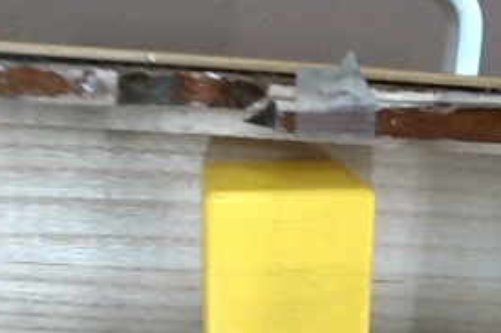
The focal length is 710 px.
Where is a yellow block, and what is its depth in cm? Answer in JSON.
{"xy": [286, 224], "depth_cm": 20.0}
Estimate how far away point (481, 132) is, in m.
0.179
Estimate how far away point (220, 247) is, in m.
0.201
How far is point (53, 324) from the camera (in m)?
0.253
